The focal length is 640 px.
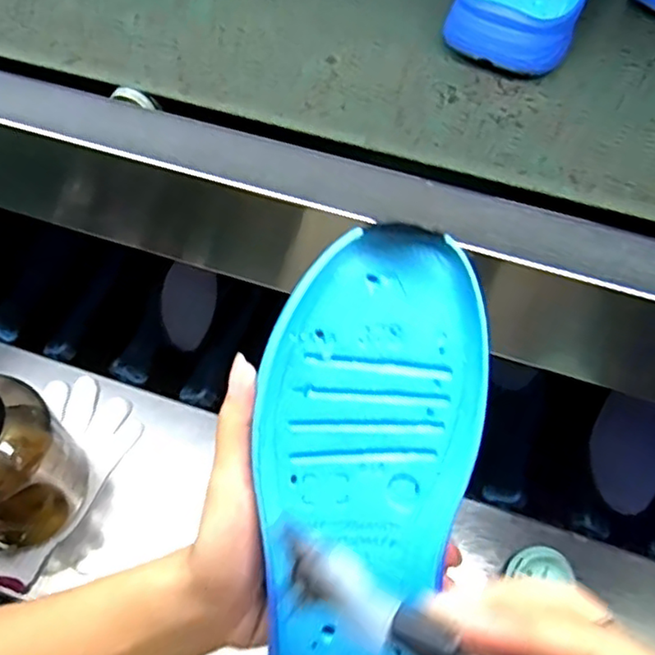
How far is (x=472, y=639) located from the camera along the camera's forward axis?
0.686 ft

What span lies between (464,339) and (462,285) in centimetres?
2.3

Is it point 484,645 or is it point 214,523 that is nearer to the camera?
point 484,645

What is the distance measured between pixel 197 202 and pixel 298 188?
34.8 cm

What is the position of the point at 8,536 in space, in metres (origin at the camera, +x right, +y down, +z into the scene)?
(-0.299, 0.195, 0.606)

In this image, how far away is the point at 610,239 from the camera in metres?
0.341

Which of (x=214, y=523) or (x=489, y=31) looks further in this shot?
(x=489, y=31)

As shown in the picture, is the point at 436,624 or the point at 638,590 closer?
the point at 436,624

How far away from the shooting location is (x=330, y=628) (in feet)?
0.928

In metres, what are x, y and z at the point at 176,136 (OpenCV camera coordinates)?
(-0.090, -0.113, 0.372)

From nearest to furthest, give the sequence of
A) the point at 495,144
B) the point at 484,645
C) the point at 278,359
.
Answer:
the point at 484,645
the point at 278,359
the point at 495,144

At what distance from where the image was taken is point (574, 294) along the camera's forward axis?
28.38 inches

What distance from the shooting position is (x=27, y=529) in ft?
2.018

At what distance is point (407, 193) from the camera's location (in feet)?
1.147

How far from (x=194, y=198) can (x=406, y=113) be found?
0.335 metres

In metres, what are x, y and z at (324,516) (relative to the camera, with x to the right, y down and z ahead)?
(-0.002, 0.081, 0.280)

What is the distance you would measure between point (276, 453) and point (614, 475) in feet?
1.883

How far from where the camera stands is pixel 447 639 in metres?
0.212

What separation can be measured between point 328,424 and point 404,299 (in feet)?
0.208

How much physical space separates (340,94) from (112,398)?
0.466 metres

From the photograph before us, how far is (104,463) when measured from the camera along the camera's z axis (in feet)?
2.260

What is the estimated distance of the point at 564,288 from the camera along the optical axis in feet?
2.374

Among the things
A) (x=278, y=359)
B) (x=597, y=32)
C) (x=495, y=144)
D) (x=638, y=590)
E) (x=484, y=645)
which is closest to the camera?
(x=484, y=645)
